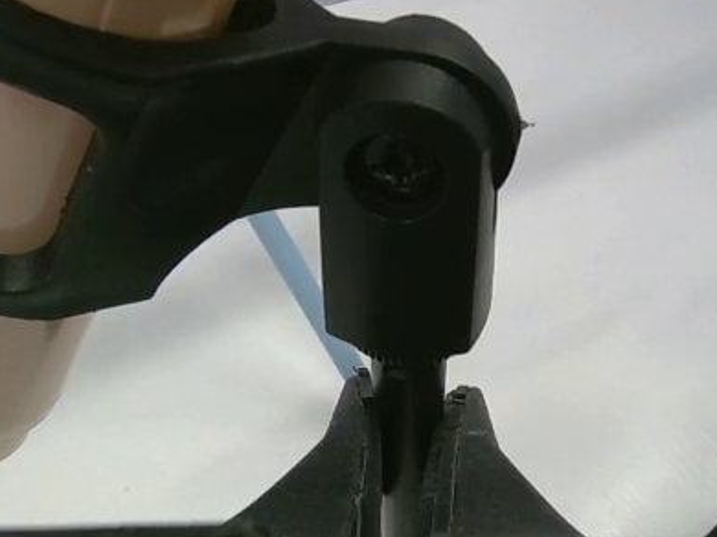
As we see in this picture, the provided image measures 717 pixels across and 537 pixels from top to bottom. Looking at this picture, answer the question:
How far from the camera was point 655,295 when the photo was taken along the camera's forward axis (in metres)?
0.446

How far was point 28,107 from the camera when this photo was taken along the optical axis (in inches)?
3.11

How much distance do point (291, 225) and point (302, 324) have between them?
0.288 feet

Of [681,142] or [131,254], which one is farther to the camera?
[681,142]

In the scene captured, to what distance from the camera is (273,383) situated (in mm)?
416

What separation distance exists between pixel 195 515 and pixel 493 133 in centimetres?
32.6

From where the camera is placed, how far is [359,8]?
28.61 inches

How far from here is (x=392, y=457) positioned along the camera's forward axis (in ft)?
0.381

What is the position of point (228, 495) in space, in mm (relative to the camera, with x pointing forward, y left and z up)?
(369, 65, -115)

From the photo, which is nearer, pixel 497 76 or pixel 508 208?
pixel 497 76

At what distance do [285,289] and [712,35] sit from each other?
1.642ft

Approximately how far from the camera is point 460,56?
0.080 m

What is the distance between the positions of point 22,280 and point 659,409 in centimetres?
36.9

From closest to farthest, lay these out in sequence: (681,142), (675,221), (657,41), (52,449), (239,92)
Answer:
(239,92), (52,449), (675,221), (681,142), (657,41)

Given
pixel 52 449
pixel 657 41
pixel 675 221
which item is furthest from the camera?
pixel 657 41

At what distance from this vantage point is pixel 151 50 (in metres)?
0.077

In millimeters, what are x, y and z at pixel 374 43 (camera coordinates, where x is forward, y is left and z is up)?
(80, -2, 24)

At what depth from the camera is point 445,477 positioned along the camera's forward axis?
0.095 meters

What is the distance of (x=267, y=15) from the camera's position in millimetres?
87

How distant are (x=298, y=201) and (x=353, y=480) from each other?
37mm

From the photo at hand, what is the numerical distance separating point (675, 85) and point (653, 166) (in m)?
0.125

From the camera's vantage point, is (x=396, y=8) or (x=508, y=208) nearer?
(x=508, y=208)

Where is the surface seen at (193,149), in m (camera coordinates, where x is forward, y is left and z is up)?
(0.085, 0.018, 0.013)
